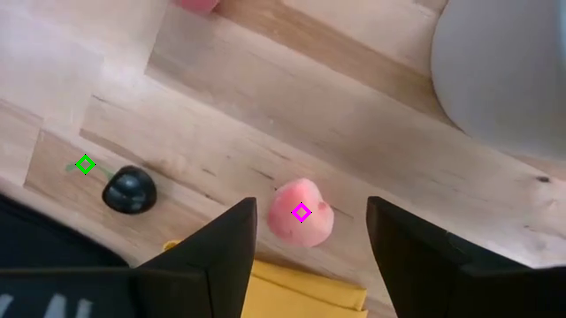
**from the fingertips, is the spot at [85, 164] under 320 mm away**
yes

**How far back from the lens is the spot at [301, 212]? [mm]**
135

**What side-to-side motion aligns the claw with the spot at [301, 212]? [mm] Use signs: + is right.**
-5

